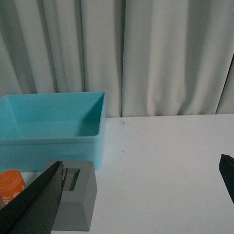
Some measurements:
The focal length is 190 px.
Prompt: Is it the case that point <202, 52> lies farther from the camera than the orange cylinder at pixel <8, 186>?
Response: yes

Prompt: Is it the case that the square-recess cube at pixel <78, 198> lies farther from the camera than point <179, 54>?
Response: no

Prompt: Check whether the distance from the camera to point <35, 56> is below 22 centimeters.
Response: no

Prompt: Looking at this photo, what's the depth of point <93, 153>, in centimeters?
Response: around 42.2 centimeters

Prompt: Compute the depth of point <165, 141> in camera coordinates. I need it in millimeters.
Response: around 543 millimeters

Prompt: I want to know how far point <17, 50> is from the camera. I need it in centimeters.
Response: around 56.0 centimeters

